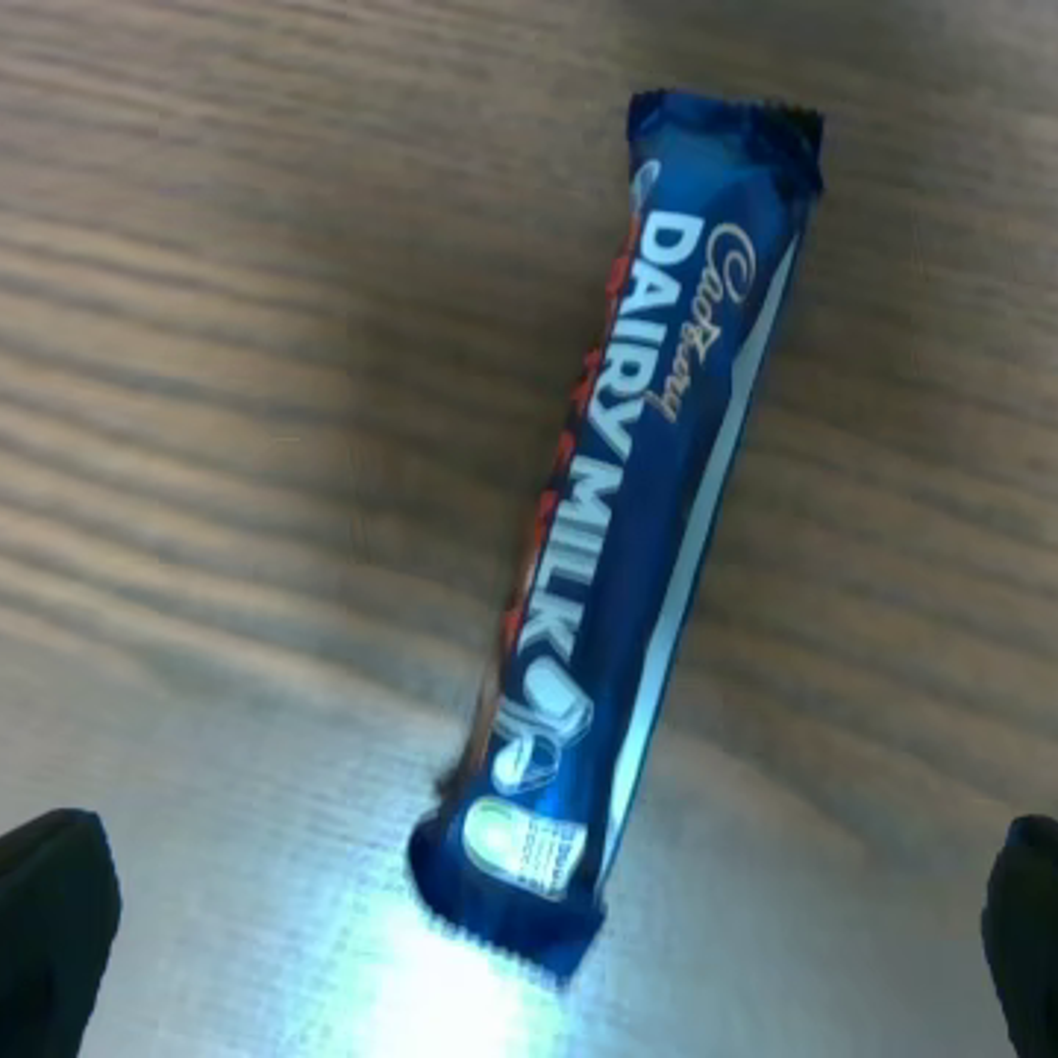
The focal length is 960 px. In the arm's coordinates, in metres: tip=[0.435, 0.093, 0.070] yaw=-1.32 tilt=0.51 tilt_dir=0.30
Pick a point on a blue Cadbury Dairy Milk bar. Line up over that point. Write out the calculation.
Blue Cadbury Dairy Milk bar: at (518, 839)
Going straight down, the gripper lands at: (545, 762)
Offset right in the image ~ -0.004 m
Offset up in the image ~ -0.012 m
Image right, in the arm's axes = (cos(yaw), sin(yaw)) = (cos(-1.32), sin(-1.32)) = (0.248, -0.969)
Image up, in the arm's axes = (-sin(yaw), cos(yaw)) = (0.969, 0.248)
Move = offset right * image right + offset up * image up = -0.004 * (0.248, -0.969) + (-0.012) * (0.969, 0.248) = (-0.013, 0.001) m
Target = tip + move = (0.435, 0.093) + (-0.013, 0.001) = (0.422, 0.094) m
Distance to move = sqrt((-0.013)**2 + 0.001**2) = 0.013 m
Lined up before moving (within 0.02 m)? 0.013 < 0.02, so yes
